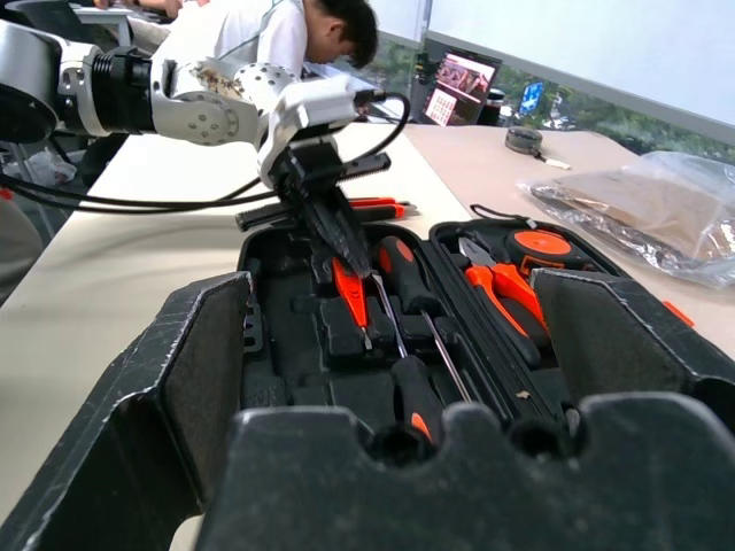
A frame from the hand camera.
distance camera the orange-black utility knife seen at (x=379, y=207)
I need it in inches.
17.8 inches
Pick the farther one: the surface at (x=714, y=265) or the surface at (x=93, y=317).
The surface at (x=714, y=265)
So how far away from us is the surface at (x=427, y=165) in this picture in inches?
24.2 inches
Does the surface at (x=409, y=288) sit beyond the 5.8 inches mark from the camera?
Yes
